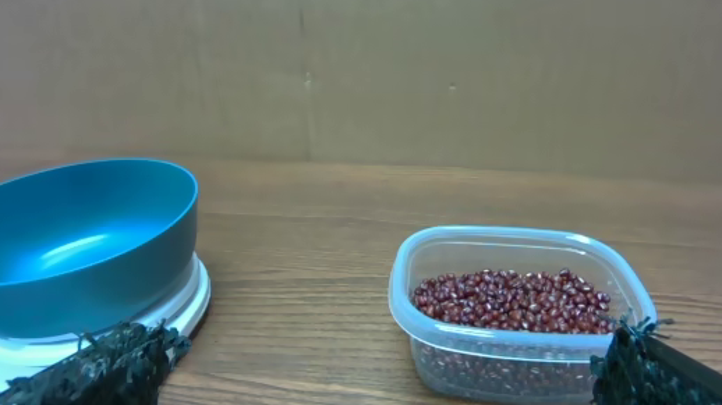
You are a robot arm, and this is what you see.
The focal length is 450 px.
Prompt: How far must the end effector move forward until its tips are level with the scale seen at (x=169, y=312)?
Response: 17.9 cm

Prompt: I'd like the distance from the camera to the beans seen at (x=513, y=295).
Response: 32.2 cm

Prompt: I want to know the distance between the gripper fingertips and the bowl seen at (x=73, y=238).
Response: 38.3 cm

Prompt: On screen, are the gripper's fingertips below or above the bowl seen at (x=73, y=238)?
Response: below

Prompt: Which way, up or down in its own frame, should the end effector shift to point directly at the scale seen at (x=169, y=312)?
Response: down

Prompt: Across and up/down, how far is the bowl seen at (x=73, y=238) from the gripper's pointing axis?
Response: left 26.4 cm, down 12.4 cm

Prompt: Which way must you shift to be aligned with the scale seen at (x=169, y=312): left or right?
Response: left

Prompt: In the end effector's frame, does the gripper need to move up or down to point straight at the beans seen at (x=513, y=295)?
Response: down

